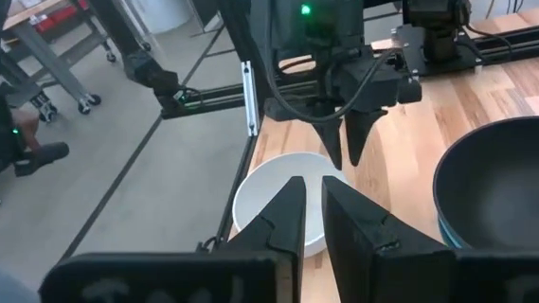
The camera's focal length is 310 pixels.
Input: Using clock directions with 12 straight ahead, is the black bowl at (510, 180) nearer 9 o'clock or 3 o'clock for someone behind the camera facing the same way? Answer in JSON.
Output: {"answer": "3 o'clock"}
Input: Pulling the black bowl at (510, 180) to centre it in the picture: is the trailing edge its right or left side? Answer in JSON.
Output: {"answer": "right"}
